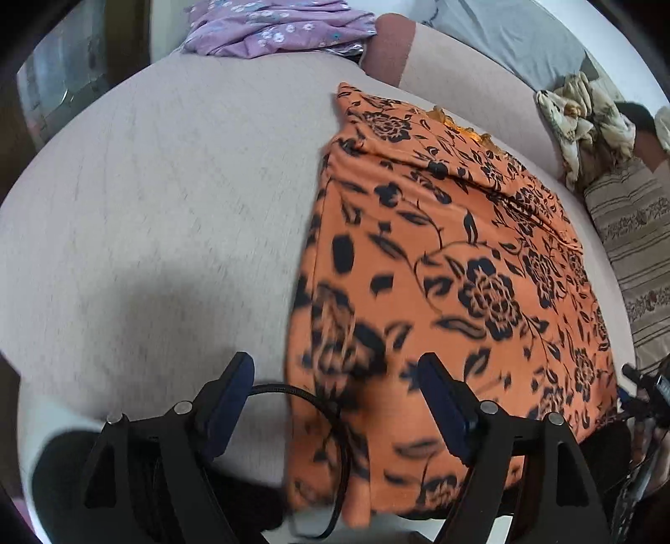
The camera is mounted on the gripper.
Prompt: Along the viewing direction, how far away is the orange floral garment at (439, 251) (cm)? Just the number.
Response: 17.7

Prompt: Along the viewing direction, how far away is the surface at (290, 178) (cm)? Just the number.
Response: 18.7

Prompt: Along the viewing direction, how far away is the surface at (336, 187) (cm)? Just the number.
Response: 18.2

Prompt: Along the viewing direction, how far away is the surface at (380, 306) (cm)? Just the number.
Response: 14.5

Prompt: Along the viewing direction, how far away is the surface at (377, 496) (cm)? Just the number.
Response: 9.8

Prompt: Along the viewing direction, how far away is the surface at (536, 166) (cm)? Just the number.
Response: 50.2

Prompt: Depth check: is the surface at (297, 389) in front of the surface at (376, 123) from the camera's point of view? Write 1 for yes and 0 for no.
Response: 1

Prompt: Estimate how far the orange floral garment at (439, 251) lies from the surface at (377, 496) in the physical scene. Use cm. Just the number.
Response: 16.5

